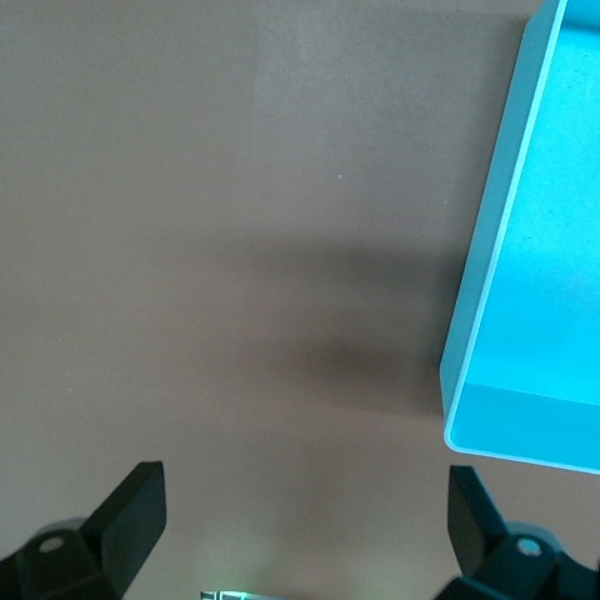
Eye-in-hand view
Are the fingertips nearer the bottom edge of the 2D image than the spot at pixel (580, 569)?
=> no
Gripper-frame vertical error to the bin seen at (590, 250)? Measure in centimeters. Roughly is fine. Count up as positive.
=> 7
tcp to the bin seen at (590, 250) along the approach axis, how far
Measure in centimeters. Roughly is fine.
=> 25
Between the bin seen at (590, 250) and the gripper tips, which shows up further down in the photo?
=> the gripper tips
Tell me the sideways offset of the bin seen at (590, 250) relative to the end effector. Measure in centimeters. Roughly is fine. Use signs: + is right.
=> 22
